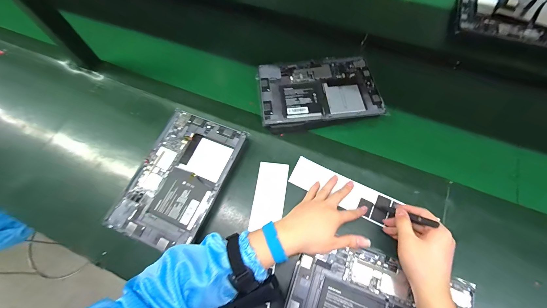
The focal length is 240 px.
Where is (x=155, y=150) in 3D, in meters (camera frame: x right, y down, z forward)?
(-0.236, -0.006, 0.478)

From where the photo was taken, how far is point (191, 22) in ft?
3.38

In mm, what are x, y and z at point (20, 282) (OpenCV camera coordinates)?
(-1099, 560, 1036)

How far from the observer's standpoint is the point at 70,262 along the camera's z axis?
1117 mm

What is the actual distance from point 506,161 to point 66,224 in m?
0.85

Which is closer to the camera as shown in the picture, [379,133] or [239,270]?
[239,270]

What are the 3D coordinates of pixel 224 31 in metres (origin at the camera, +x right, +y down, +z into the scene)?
(-0.224, -0.553, 1.081)

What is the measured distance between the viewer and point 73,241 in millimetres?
430

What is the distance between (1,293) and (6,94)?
37.69 inches

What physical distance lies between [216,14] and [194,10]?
9.0 centimetres

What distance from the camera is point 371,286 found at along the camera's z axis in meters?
0.37

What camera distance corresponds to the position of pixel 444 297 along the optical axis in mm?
310

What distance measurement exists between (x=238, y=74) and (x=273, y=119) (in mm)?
658

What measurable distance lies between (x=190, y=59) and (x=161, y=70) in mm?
125

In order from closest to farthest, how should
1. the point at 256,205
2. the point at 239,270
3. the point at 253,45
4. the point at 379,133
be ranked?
the point at 239,270
the point at 256,205
the point at 379,133
the point at 253,45

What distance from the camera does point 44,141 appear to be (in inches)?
20.84

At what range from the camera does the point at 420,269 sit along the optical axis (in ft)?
1.06

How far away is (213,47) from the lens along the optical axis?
43.36 inches

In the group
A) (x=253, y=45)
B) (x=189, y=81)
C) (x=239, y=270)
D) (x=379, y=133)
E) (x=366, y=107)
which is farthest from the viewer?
(x=253, y=45)

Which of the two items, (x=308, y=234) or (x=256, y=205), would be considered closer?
(x=308, y=234)

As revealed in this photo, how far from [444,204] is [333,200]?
0.684 ft

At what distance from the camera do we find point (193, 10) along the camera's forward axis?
100.6 centimetres

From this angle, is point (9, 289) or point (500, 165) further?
point (9, 289)
